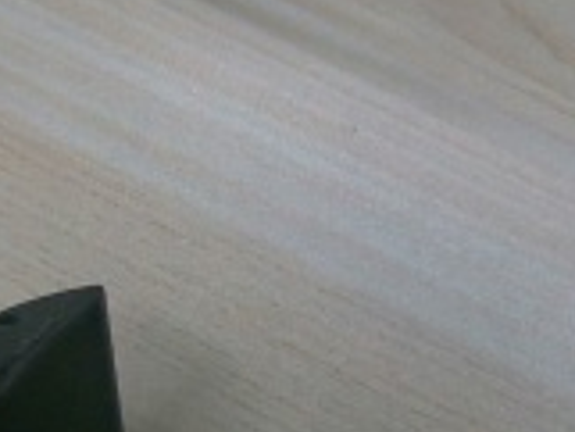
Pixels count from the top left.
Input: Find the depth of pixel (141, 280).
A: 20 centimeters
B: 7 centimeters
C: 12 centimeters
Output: C
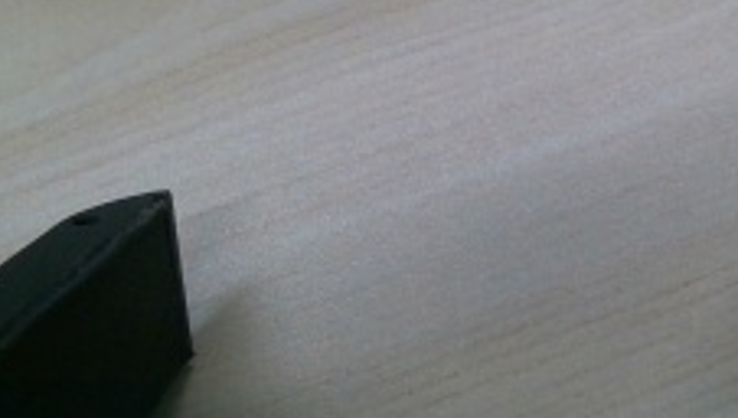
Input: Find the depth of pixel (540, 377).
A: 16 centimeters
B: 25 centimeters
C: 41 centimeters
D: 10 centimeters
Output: D
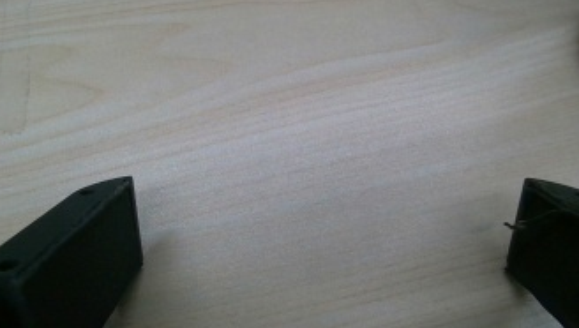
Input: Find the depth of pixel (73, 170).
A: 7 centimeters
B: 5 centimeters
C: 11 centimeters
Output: C
